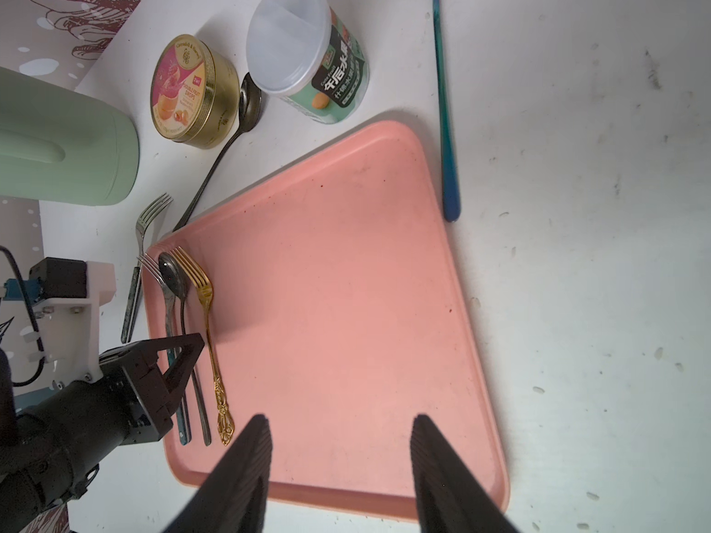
Question: How far is it, along the gripper's heading, from the fingertips to the gold tin at x=188, y=89?
Answer: about 28.1 cm

Question: How far apart are the fingertips and the lidded cup at x=306, y=54?
Answer: about 20.1 cm

Question: Relative to the TCP, is the gold tin at x=188, y=89 off to the right?
Answer: no

Question: State the up/down offset of the gold tin at x=188, y=89 from the gripper's pointing line in the end effector's frame.
Answer: 8.9 cm up

